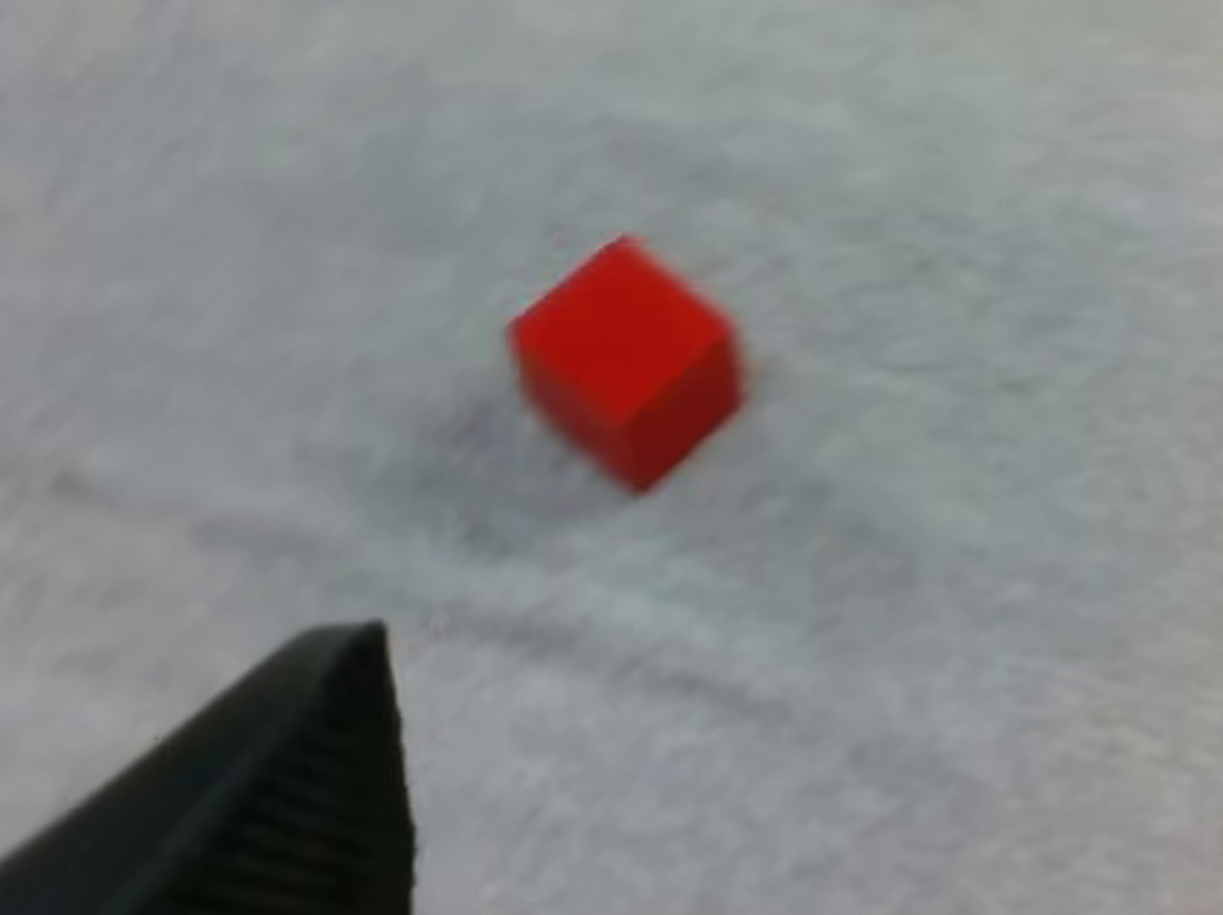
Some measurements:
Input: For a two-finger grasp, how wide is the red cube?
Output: 5.2 cm
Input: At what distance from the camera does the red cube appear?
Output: 40.2 cm
